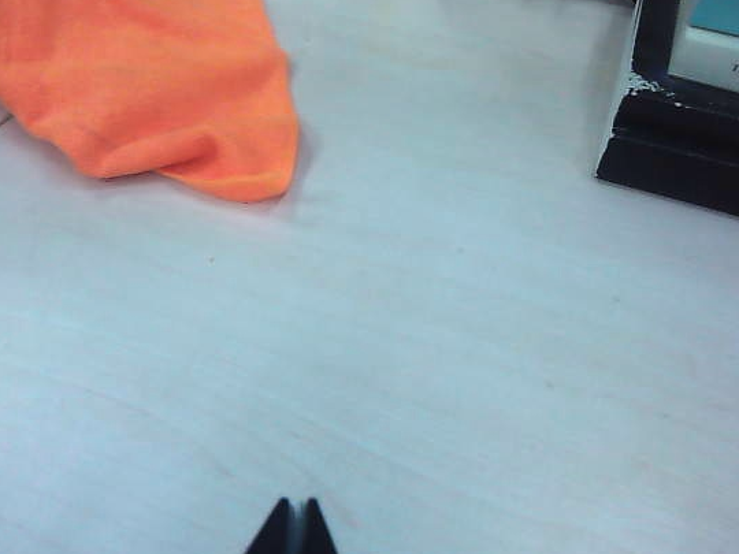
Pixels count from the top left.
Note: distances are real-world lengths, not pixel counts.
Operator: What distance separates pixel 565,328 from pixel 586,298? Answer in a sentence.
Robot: From pixel 565,328 to pixel 586,298 it is 2.2 cm.
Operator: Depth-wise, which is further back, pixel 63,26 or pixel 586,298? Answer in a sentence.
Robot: Of pixel 63,26 and pixel 586,298, the camera is farther from pixel 63,26.
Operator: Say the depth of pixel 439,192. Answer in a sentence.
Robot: From the viewpoint of this photo, pixel 439,192 is 33.1 cm away.
